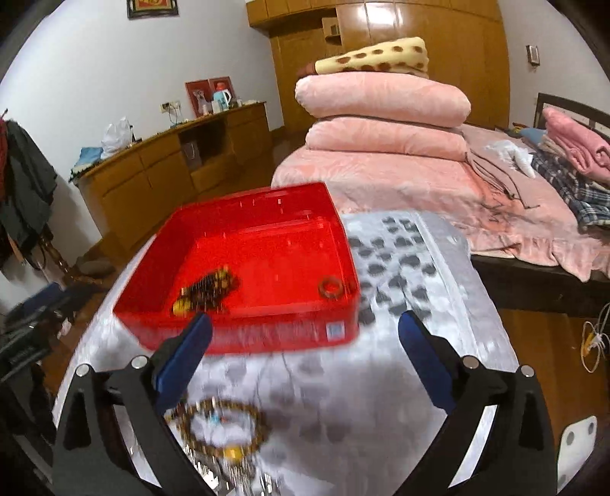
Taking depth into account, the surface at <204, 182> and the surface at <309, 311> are 76.3 in apart.
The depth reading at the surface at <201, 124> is 64.4 in.
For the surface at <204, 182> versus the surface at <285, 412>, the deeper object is the surface at <204, 182>.
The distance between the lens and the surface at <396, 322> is 8.4 in.
